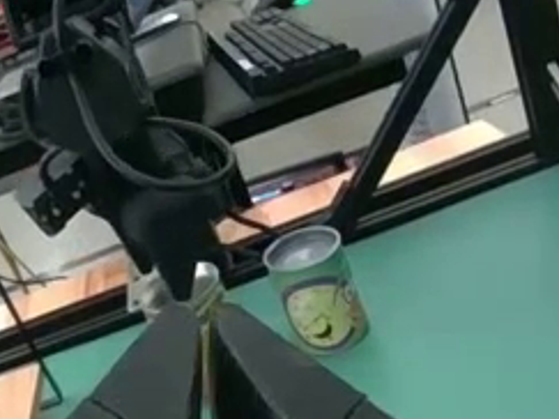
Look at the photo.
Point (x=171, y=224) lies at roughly 48.4 cm from the camera.
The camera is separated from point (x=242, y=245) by 81.0 cm.
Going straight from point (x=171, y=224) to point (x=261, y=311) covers 23.5 cm.
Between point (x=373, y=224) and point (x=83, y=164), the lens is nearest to point (x=83, y=164).
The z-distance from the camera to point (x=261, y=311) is 69.7 cm.
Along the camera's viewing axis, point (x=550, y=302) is 59.5 cm out.
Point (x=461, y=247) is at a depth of 69.2 cm.
